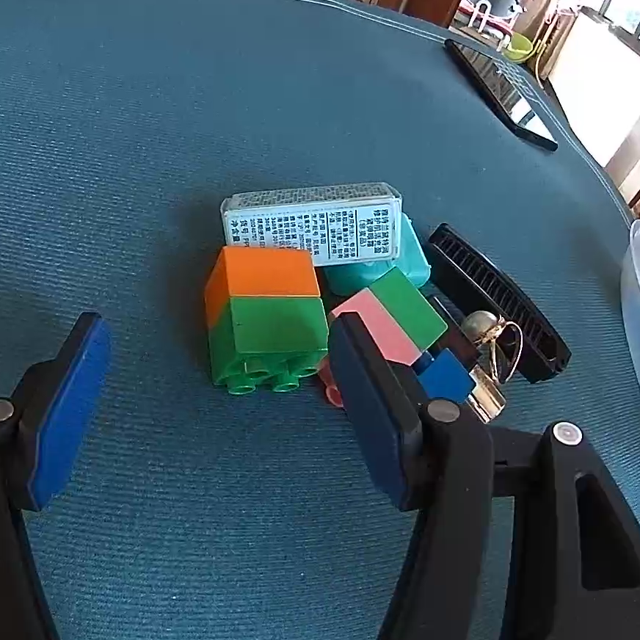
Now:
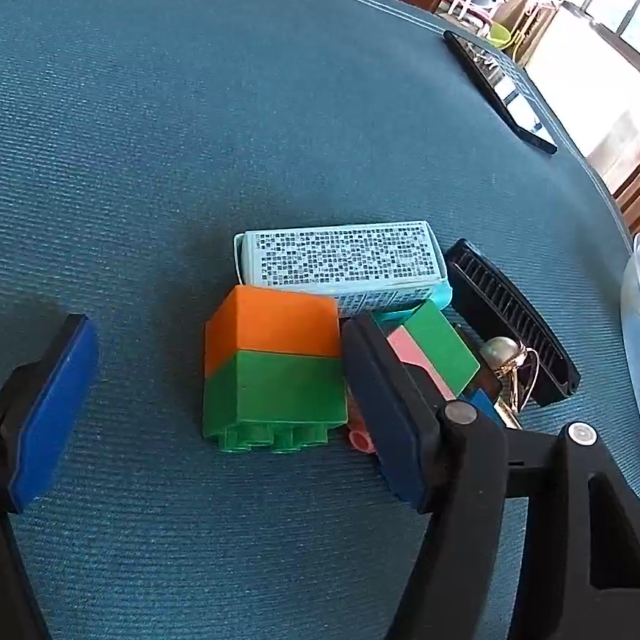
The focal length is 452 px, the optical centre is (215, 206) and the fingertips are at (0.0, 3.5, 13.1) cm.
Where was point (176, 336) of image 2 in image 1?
[177, 296]
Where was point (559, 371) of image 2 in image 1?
[547, 347]
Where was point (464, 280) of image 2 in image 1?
[445, 260]
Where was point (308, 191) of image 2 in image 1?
[297, 183]
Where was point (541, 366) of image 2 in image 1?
[526, 341]
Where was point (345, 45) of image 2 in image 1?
[345, 57]
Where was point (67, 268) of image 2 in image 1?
[80, 245]
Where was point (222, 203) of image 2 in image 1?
[216, 193]
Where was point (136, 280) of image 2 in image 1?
[139, 255]
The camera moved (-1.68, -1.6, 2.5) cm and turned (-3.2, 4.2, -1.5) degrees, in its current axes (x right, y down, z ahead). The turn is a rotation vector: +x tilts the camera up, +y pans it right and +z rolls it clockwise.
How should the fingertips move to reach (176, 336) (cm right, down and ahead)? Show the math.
Match in image 1: (177, 296)
Lens distortion: small
Corrected for the turn = (177, 296) rotated by (3.2, -4.2, 1.5) degrees = (142, 269)
Parallax in y = 269 - 336 = -67 px
Pixels from centre = 269 - 206 = 63 px
Depth = (focal length * move down - pixels from centre * move ahead) / parallax = (452 * (-1.6) - 63 * 2.5) / (-67) = (-723.2 - 157.5) / (-67) = -880.7 / (-67) = 13.1 cm
Right of the camera = (x - centre x) * depth / focal length = (176 - 215) * 13.1 / 452 = -1.1 cm
Down from the camera = (y - centre y) * depth / focal length = (336 - 206) * 13.1 / 452 = 3.8 cm
From the fingertips = (right, down, depth) - fingertips = (-1.1, 3.8, 13.1) - (0.0, 3.5, 13.1) = (-1.1, 0.3, 0.0) cm
Is that point where the fingertips would close? yes
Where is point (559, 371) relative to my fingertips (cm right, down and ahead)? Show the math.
Match in image 1: (547, 347)
Lens distortion: too large to triangulate
Depth by eye ~ 15.7 cm
Right of the camera ~ 16.3 cm
Down from the camera ~ 7.8 cm
From the fingertips = (right, down, depth) - fingertips = (16.3, 7.8, 15.7) - (0.0, 3.5, 13.1) = (16.3, 4.3, 2.6) cm
Is that point where the fingertips would close? no
